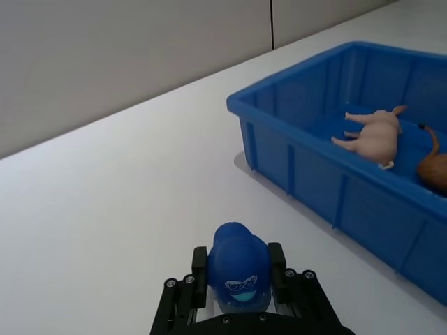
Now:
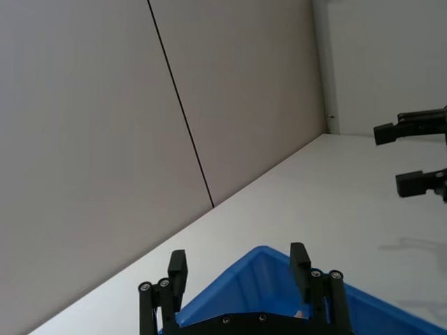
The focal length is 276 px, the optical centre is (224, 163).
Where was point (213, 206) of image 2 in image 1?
[273, 48]
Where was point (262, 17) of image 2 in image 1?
out of view
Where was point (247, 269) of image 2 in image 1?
[338, 59]
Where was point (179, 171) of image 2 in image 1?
out of view
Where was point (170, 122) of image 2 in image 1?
out of view
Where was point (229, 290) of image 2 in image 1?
[318, 72]
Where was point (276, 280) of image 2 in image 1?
[361, 83]
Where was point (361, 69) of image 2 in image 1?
out of view
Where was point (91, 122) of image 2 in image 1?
out of view
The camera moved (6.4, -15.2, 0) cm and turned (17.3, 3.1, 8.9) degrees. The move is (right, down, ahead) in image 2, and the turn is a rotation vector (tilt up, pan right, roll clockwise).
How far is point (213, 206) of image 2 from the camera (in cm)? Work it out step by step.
In image 1: (273, 48)
Lens distortion: small
Corrected for the turn = (273, 48) rotated by (-17.3, -3.1, -8.9) degrees = (244, 133)
Shift in y = 133 − 206 = -73 px
Pixels from centre = 133 − 163 = -30 px
Depth = (focal length × move down − pixels from centre × move ahead) ÷ shift = (276 × (-15.2) − (-30) × 0) ÷ (-73) = (-4195.2 − 0) ÷ (-73) = -4195.2 ÷ (-73) = 57.5 cm
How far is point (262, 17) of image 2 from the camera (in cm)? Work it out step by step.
In image 1: out of view, so can't triangulate
Estimated depth ≈ 58.7 cm
